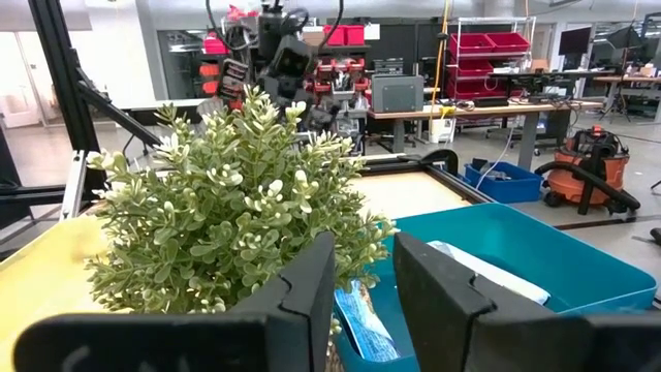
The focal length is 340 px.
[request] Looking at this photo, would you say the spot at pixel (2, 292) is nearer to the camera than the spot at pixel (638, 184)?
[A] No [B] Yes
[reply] B
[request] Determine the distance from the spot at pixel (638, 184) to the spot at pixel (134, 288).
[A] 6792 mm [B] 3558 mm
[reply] B
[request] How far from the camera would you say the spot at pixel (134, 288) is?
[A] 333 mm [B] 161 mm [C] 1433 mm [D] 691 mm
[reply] B
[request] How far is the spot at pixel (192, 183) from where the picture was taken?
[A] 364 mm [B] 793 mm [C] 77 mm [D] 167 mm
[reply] D
